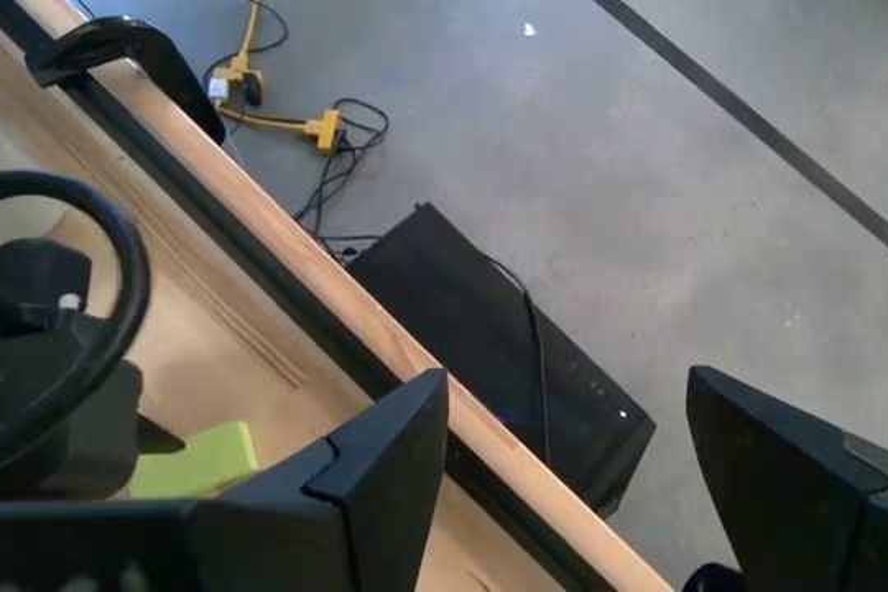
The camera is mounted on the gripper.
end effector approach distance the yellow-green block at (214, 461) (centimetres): 15
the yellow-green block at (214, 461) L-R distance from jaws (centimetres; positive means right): -18
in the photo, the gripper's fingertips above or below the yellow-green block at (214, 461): above
